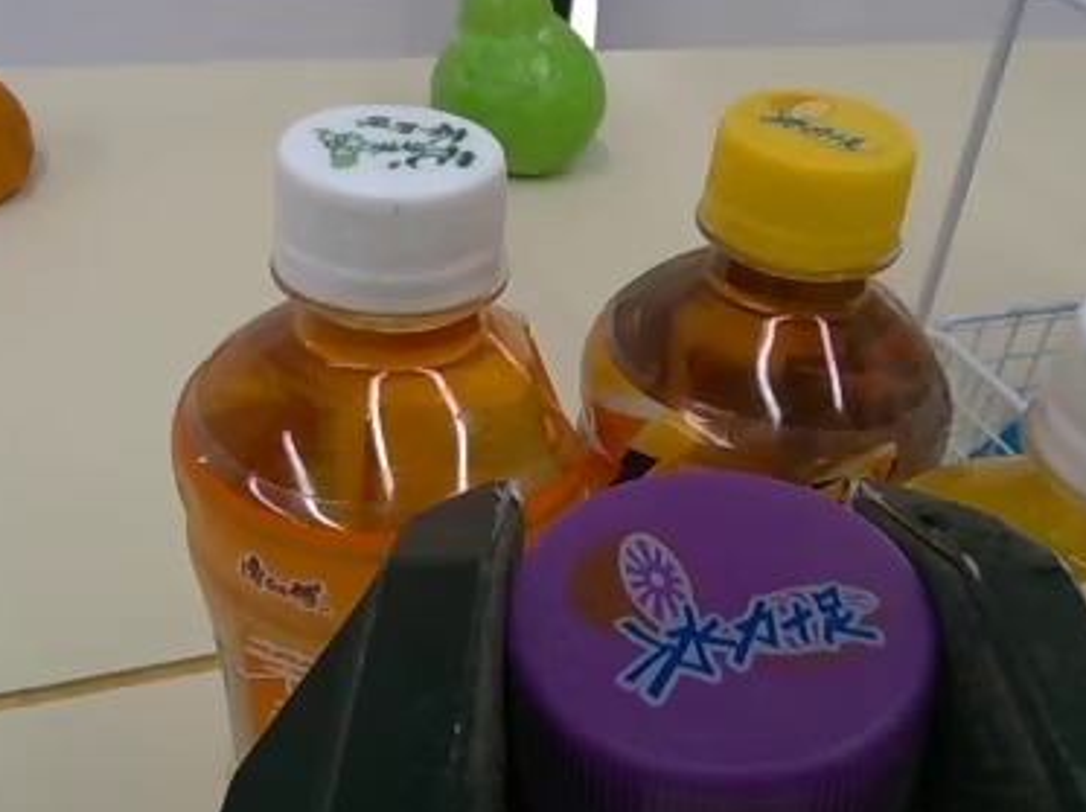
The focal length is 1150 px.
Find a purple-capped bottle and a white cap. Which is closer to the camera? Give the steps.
Purple-capped bottle: pixel (717, 638), depth ≈ 7.7 cm
White cap: pixel (388, 190), depth ≈ 13.4 cm
Comparison: 7.7 < 13.4
Closer to the camera: purple-capped bottle
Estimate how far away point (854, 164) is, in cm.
16.0
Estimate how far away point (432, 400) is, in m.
0.149
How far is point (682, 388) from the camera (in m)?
0.177
